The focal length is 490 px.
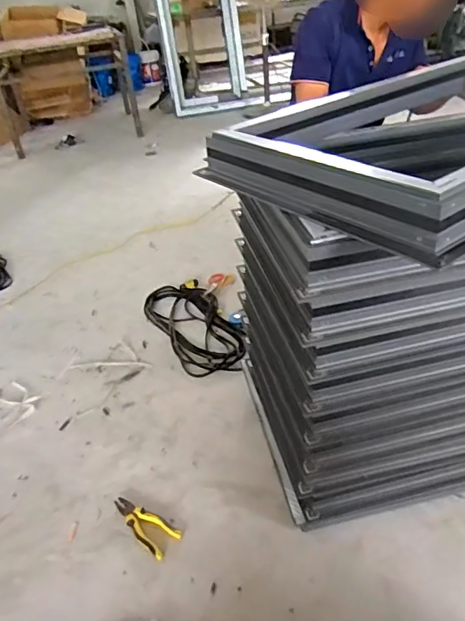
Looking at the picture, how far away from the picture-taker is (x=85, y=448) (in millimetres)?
1338

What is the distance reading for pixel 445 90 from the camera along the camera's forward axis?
53.07 inches

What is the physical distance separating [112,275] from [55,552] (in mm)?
1207

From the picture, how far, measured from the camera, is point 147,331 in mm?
1751

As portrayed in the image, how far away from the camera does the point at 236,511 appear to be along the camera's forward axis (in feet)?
3.80

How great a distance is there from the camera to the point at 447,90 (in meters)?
1.35

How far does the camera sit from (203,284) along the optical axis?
1948mm

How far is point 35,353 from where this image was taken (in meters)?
1.76

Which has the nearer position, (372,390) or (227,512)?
(372,390)

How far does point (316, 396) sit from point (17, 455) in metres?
0.93

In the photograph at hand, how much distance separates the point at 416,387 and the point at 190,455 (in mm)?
636

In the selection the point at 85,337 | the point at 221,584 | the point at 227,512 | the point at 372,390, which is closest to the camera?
the point at 372,390

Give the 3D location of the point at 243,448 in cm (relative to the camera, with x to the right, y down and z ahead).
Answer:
(2.9, 36.3, 129.5)

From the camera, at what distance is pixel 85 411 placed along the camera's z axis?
147.1cm

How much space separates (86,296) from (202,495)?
106.0 cm

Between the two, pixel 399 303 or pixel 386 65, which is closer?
pixel 399 303

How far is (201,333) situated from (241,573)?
0.83 m

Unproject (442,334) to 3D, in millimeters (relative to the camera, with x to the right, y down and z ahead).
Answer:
(370, 43, 866)

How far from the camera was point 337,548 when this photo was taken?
103.1 cm

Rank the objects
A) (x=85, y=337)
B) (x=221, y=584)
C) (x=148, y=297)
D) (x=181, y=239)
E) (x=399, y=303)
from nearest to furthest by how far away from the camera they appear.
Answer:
1. (x=399, y=303)
2. (x=221, y=584)
3. (x=85, y=337)
4. (x=148, y=297)
5. (x=181, y=239)

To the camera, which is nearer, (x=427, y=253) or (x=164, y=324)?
(x=427, y=253)

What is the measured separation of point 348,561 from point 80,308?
4.358 feet

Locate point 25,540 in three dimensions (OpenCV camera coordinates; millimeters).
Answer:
(-469, 521, 1113)
